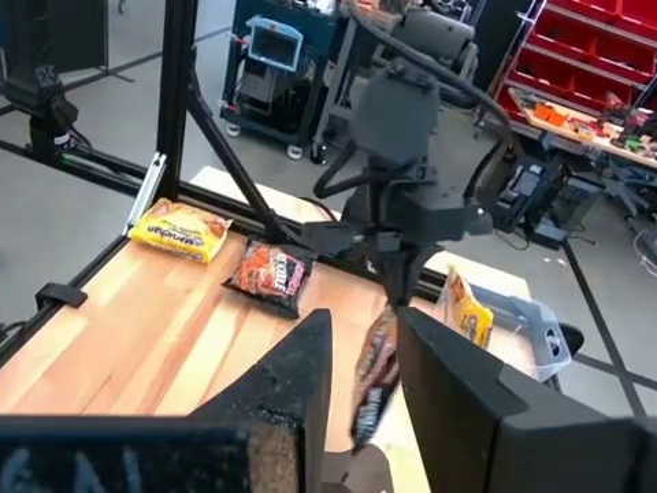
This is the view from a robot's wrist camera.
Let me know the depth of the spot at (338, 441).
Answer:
54.8cm.
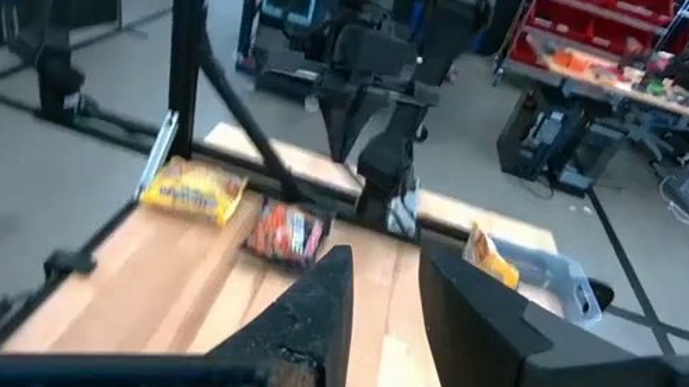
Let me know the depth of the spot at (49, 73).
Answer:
73.9cm.
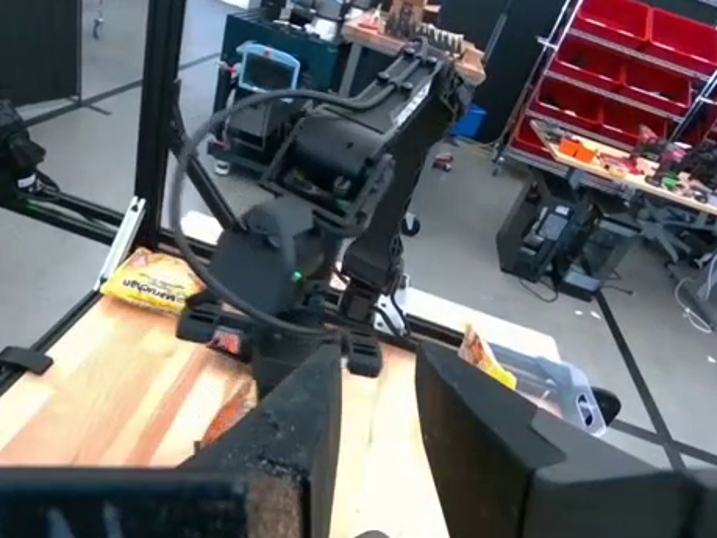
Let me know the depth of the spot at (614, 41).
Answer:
395.1cm.
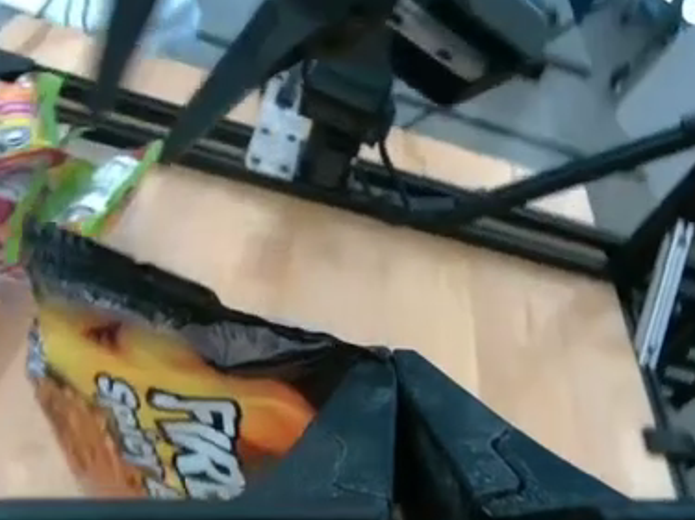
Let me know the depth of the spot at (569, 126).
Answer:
267.0cm.
